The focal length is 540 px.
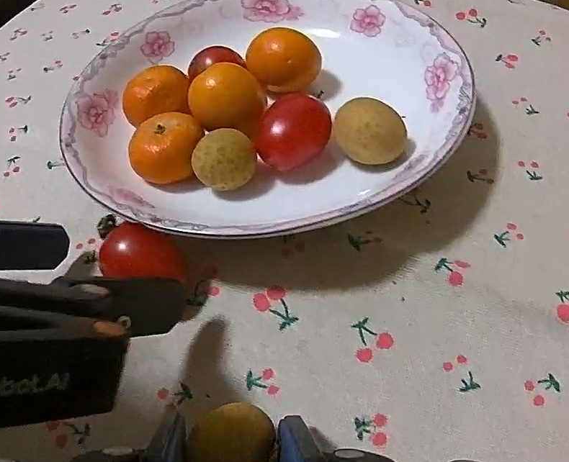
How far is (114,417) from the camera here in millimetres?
177

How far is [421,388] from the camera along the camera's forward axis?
17.3 centimetres

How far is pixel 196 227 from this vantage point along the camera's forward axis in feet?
0.59

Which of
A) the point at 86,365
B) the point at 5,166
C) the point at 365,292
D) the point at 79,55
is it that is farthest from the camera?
the point at 79,55

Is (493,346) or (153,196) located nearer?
(493,346)

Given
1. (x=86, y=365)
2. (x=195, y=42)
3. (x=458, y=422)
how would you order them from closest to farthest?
1. (x=86, y=365)
2. (x=458, y=422)
3. (x=195, y=42)

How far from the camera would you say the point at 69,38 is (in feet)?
1.14

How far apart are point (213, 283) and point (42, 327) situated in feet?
0.34

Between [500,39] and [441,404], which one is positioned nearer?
[441,404]

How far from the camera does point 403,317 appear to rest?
0.621ft

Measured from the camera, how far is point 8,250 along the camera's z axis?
0.17 m

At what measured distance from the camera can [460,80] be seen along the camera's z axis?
218 millimetres

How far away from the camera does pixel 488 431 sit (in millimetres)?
160

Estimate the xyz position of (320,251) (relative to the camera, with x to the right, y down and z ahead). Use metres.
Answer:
(0.014, 0.008, 0.209)

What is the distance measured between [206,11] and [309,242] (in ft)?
0.53

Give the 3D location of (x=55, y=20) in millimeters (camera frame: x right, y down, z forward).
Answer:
(-172, -170, 370)

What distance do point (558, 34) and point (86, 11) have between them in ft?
1.09

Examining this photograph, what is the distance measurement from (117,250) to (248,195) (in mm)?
62

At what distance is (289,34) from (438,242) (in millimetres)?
120

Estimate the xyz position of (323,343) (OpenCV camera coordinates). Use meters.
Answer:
(0.014, 0.039, 0.186)

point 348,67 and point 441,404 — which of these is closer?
point 441,404

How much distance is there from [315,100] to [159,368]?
0.411ft

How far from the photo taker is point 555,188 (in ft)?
0.72
